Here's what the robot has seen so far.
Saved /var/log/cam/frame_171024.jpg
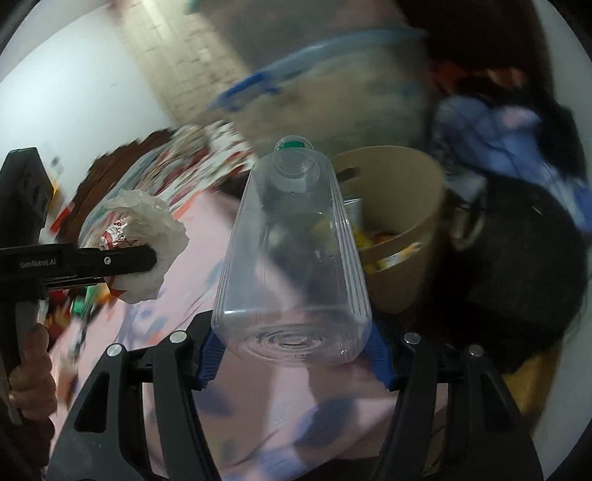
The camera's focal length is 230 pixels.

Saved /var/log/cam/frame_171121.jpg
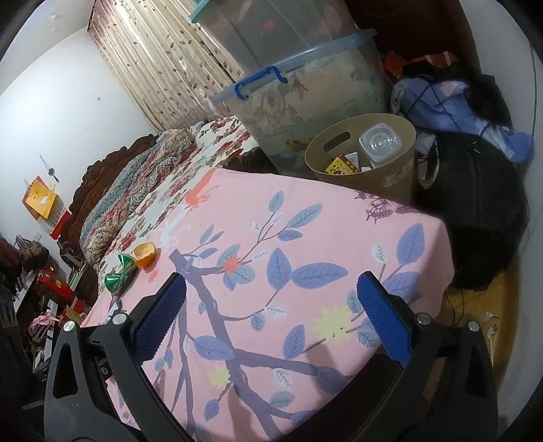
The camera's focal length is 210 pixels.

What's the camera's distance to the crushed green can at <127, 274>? 38.3 cm
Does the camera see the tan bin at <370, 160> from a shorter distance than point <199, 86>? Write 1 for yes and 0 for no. 1
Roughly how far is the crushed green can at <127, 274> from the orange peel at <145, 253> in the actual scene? 6.9 cm
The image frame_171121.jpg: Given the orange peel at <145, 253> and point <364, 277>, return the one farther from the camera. the orange peel at <145, 253>
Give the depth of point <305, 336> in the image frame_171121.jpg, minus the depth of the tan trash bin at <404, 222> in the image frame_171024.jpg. -20.4 cm
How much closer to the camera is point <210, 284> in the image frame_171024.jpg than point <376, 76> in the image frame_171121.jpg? 21.7 cm
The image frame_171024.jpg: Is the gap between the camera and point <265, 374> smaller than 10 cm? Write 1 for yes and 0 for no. 0
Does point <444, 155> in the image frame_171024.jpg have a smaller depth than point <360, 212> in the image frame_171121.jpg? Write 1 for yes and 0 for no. 0
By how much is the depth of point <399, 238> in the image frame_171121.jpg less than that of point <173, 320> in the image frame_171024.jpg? 5.6 cm
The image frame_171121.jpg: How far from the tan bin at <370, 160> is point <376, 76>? 41.5 cm
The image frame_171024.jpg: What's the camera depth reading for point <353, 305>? 7.4 cm
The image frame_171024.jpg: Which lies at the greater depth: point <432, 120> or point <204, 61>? point <204, 61>
